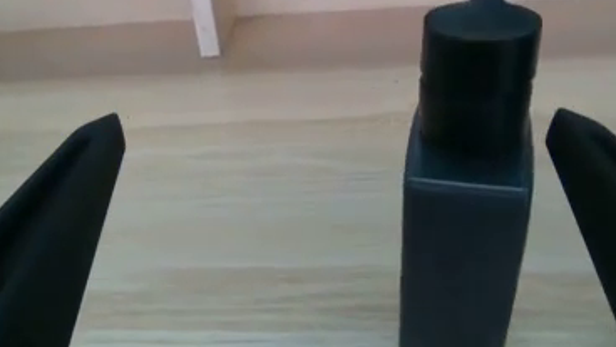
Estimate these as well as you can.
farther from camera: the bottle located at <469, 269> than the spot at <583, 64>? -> No
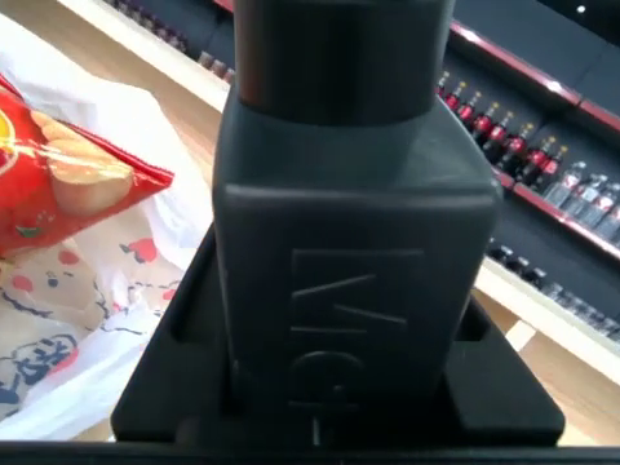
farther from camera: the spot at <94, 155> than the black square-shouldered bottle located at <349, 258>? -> Yes
